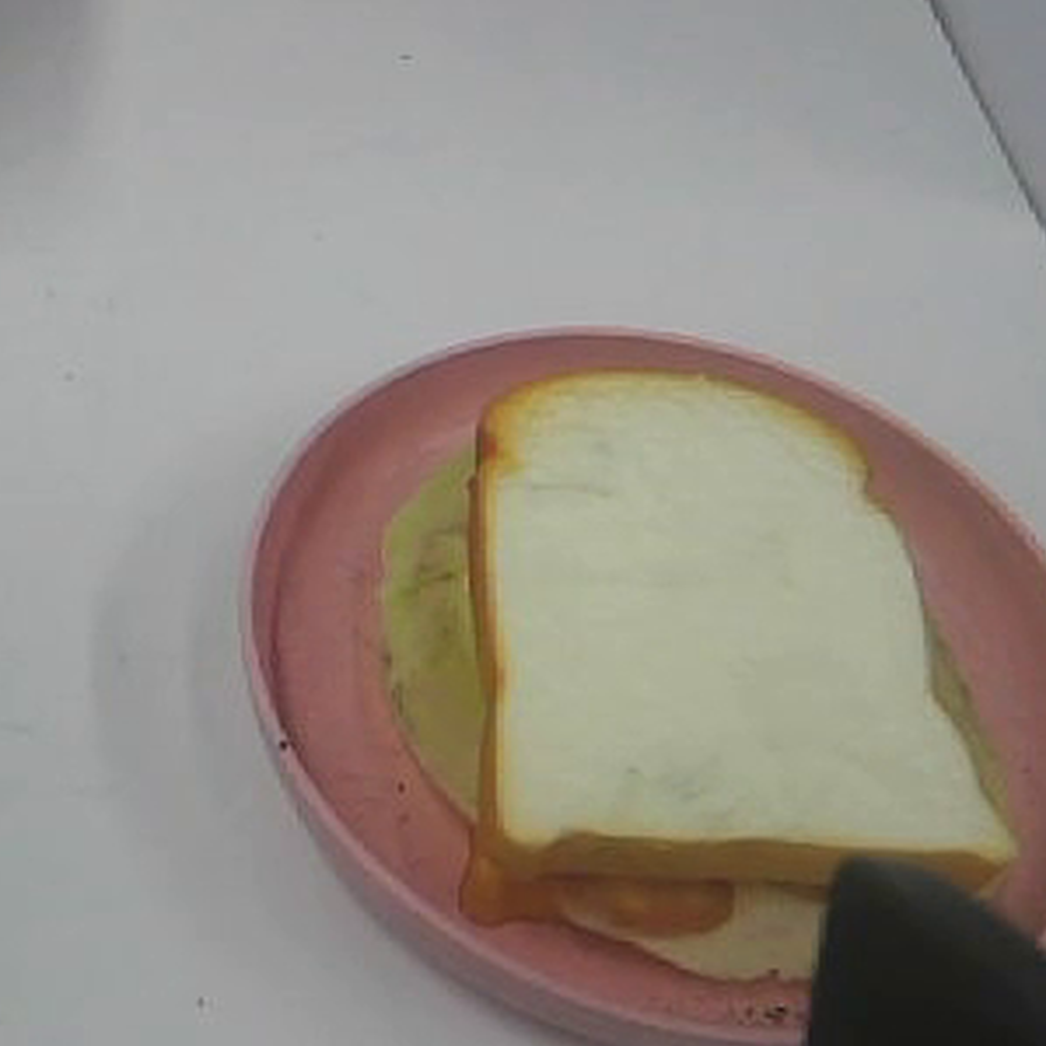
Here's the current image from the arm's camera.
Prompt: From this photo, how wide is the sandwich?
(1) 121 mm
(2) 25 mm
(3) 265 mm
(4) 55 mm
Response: 1

